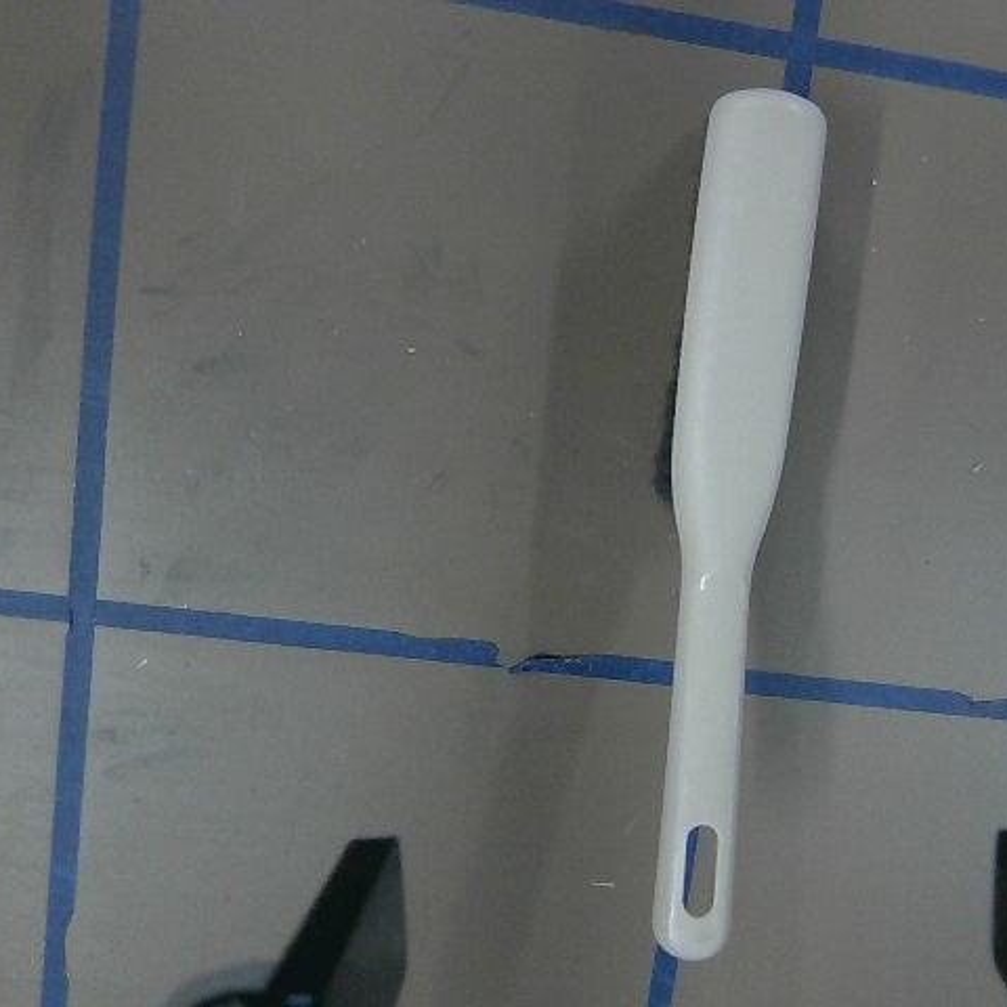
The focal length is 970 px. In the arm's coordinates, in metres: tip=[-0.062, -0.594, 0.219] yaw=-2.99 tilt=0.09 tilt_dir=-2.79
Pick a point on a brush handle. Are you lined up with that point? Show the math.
Brush handle: pixel (768, 135)
Going straight down, the gripper lands at: (606, 613)
Gap right in the image ~ 0.050 m
Gap up in the image ~ 0.162 m
Image right, in the arm's axes = (cos(yaw), sin(yaw)) = (cos(-2.99), sin(-2.99)) = (-0.989, -0.151)
Image up, in the arm's axes = (-sin(yaw), cos(yaw)) = (0.151, -0.989)
Move = gap right * image right + gap up * image up = 0.050 * (-0.989, -0.151) + 0.162 * (0.151, -0.989) = (-0.025, -0.168) m
Goal = tip + move = (-0.062, -0.594) + (-0.025, -0.168) = (-0.087, -0.762) m
Length of the move = sqrt((-0.025)**2 + (-0.168)**2) = 0.170 m
Lined up (within 0.02 m)? 0.170 >= 0.02, so no
